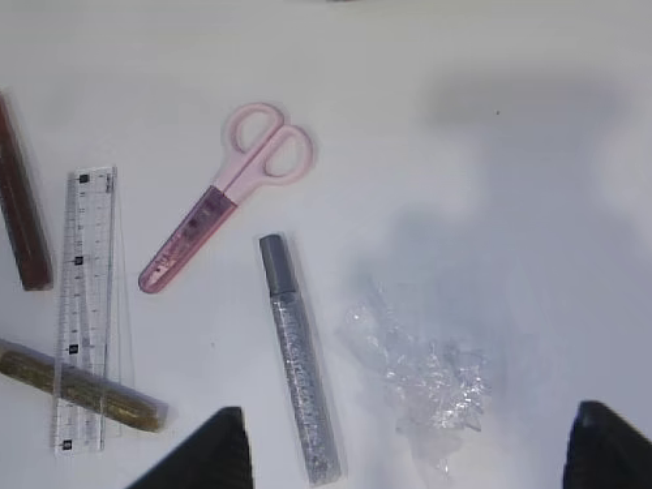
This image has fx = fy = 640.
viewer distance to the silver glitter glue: 12 inches
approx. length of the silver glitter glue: 5 inches
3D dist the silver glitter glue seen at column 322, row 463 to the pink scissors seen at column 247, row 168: 6 inches
